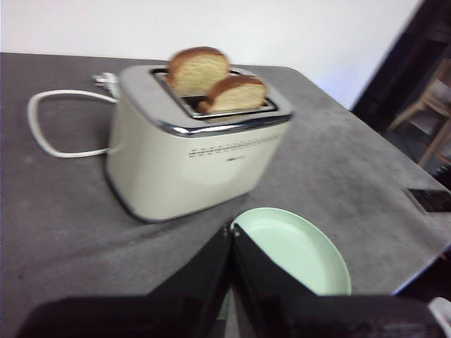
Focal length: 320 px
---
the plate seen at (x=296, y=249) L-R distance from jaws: Right 0.107 m
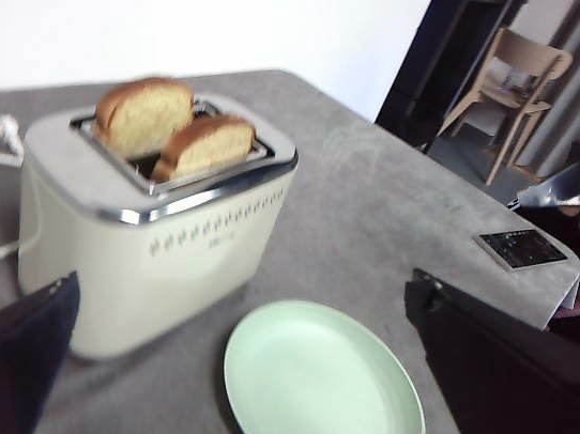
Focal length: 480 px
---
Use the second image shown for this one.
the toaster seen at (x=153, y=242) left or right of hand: Left
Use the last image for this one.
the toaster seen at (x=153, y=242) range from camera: 0.377 m
